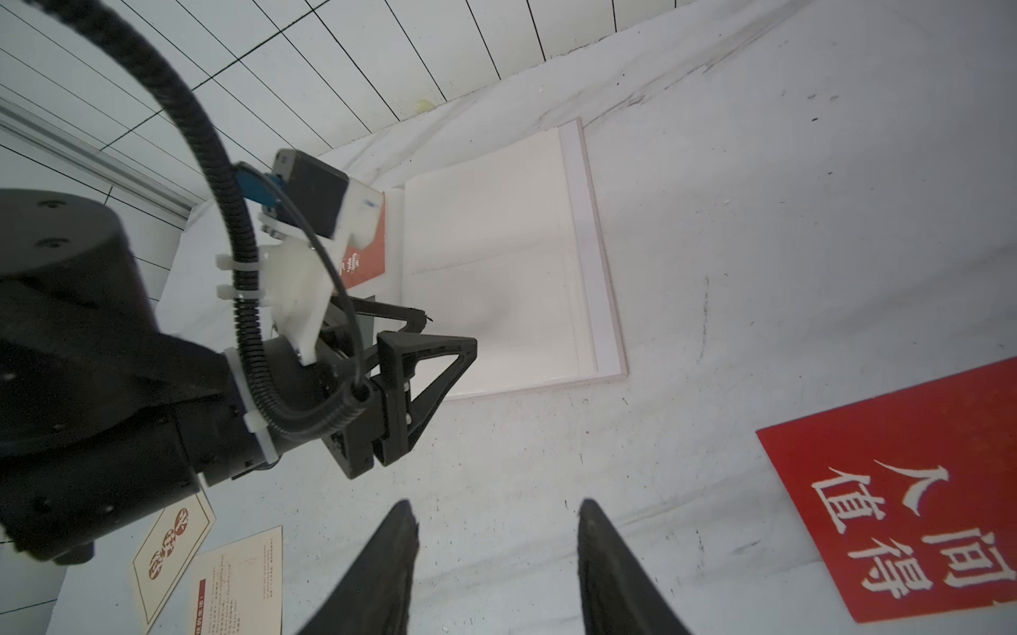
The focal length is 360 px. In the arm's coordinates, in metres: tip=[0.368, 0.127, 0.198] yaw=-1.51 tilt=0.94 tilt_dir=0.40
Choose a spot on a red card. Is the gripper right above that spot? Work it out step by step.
Red card: pixel (907, 495)
Going straight down, the gripper lands at: (602, 497)
Offset right in the image ≈ 0.158 m
Offset up in the image ≈ 0.005 m
Image right, in the arm's axes = (cos(yaw), sin(yaw)) = (cos(-1.51), sin(-1.51)) = (0.061, -0.998)
Image up, in the arm's axes = (-sin(yaw), cos(yaw)) = (0.998, 0.061)
Move = offset right · image right + offset up · image up = 0.158 · (0.061, -0.998) + 0.005 · (0.998, 0.061) = (0.015, -0.157) m
New position = tip + move = (0.368, 0.127) + (0.015, -0.157) = (0.383, -0.030) m
Length of the move = √(0.015² + (-0.157)²) = 0.158 m
Lined up (within 0.02 m)? 0.158 ≥ 0.02, so no
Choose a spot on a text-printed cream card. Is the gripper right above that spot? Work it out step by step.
Text-printed cream card: pixel (239, 583)
Going straight down, the gripper lands at: (602, 497)
Offset right in the image ≈ -0.367 m
Offset up in the image ≈ -0.084 m
Image right, in the arm's axes = (cos(yaw), sin(yaw)) = (cos(-1.51), sin(-1.51)) = (0.061, -0.998)
Image up, in the arm's axes = (-sin(yaw), cos(yaw)) = (0.998, 0.061)
Move = offset right · image right + offset up · image up = -0.367 · (0.061, -0.998) + (-0.084) · (0.998, 0.061) = (-0.106, 0.361) m
New position = tip + move = (0.368, 0.127) + (-0.106, 0.361) = (0.262, 0.488) m
Length of the move = √((-0.106)² + 0.361²) = 0.376 m
Lined up (within 0.02 m)? 0.376 ≥ 0.02, so no
